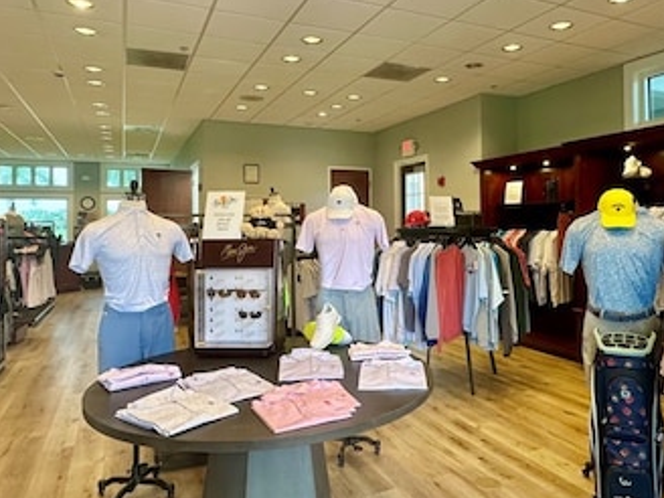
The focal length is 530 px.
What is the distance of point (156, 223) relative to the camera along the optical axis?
9.40ft

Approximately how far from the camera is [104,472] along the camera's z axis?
3.26 m

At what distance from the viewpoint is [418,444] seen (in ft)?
11.2

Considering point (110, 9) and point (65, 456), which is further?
point (110, 9)

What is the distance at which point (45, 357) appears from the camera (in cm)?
611

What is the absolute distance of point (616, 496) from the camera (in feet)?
7.70

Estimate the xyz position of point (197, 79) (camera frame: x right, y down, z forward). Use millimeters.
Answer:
(-1540, -2011, 6242)

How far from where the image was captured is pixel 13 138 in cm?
1095

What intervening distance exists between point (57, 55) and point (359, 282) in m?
4.08

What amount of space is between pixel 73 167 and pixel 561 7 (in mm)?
14926

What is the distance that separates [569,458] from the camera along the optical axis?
3.10 metres

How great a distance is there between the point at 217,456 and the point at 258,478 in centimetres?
31

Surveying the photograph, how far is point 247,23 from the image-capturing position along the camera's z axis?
440cm

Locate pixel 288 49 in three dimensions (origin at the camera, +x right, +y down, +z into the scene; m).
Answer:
(-0.40, -1.97, 5.09)

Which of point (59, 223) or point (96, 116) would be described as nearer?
point (96, 116)

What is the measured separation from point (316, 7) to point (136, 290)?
258 cm

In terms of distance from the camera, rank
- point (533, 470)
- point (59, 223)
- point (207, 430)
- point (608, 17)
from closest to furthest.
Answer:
point (207, 430), point (533, 470), point (608, 17), point (59, 223)

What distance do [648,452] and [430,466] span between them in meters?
1.22

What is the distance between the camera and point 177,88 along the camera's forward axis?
21.9 ft

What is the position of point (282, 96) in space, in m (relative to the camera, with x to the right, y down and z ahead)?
(-0.62, -2.07, 7.00)

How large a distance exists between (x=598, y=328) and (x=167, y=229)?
7.58 feet

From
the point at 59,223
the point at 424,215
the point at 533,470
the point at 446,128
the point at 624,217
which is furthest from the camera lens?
the point at 59,223

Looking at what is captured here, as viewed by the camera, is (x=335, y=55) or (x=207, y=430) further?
(x=335, y=55)
